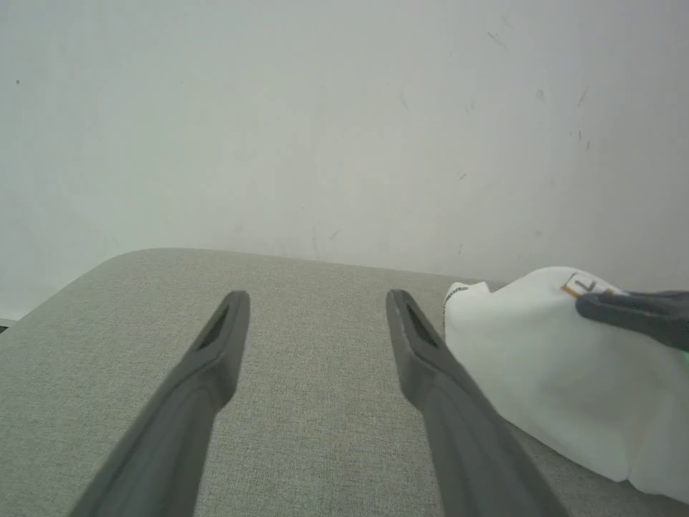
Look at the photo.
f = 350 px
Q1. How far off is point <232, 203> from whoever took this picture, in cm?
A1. That's 63.6 cm.

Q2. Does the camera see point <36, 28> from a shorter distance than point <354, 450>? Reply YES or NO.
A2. NO

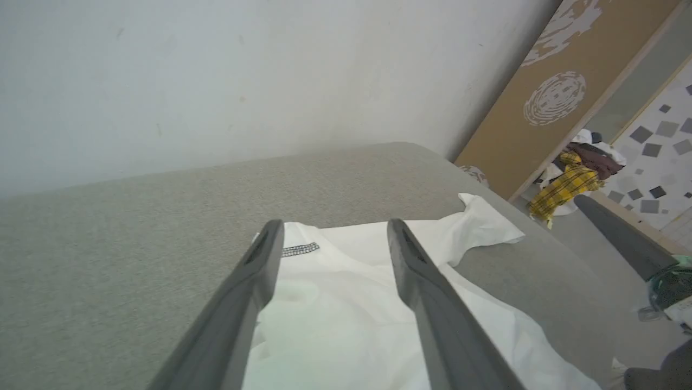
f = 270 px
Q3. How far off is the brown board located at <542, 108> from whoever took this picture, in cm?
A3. That's 74.0 cm.

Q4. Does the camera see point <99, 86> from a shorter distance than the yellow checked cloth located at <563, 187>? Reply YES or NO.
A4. YES

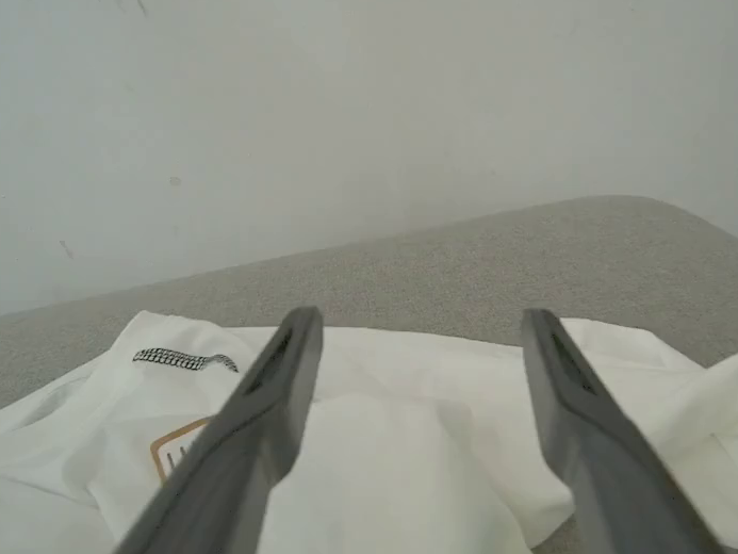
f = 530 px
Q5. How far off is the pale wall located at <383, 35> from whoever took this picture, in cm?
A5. That's 46.9 cm.

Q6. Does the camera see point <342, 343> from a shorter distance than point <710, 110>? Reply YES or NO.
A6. YES

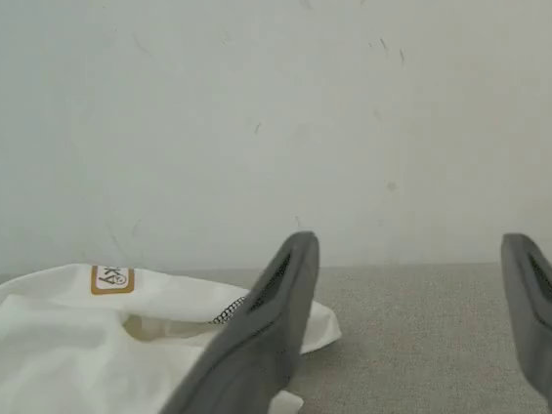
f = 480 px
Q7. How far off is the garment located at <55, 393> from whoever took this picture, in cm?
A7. That's 24.9 cm.

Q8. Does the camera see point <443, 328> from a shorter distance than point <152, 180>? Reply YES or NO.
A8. YES

